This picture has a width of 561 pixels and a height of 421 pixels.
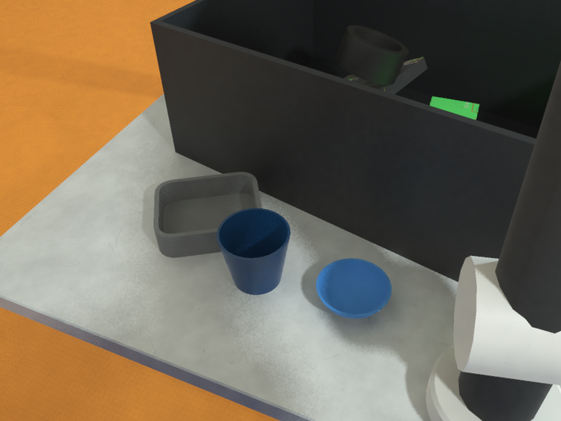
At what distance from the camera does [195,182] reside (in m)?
0.790

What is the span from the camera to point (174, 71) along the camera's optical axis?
78.5 centimetres

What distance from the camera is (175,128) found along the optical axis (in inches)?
34.03

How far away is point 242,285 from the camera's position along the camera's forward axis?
66.5 cm

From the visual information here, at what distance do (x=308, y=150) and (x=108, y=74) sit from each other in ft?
7.195

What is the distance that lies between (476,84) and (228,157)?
0.452 meters

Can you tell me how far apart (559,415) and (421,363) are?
13.8cm

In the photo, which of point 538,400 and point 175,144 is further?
point 175,144

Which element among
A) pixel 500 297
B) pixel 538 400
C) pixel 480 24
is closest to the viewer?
pixel 500 297

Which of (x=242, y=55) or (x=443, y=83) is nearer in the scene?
(x=242, y=55)

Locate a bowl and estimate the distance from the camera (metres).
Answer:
[353, 288], 0.673 metres

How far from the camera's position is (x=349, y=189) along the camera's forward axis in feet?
2.309

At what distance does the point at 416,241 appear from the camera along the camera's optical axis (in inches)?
26.96

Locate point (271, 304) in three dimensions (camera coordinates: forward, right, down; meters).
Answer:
(0.663, -0.011, 0.114)

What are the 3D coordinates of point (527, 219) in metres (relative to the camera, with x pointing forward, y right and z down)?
(0.376, 0.169, 0.006)

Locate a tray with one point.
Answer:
[199,210]

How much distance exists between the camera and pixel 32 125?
7.620 ft

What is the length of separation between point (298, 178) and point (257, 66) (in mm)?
162

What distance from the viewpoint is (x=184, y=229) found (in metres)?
0.761

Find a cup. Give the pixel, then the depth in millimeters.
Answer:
(254, 242), 702 millimeters
